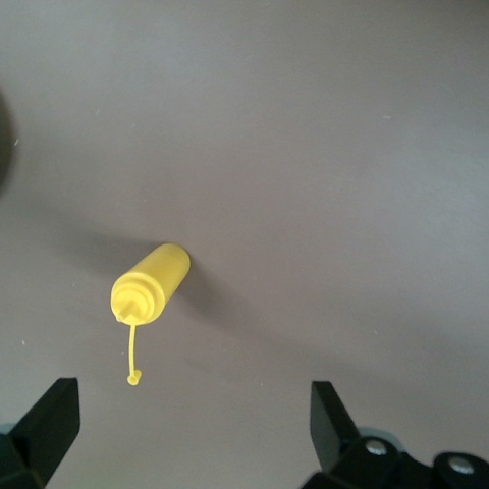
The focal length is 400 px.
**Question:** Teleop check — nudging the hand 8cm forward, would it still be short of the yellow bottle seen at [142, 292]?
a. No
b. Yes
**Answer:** b.

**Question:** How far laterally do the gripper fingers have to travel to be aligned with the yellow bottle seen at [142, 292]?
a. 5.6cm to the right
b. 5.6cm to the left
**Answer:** b.

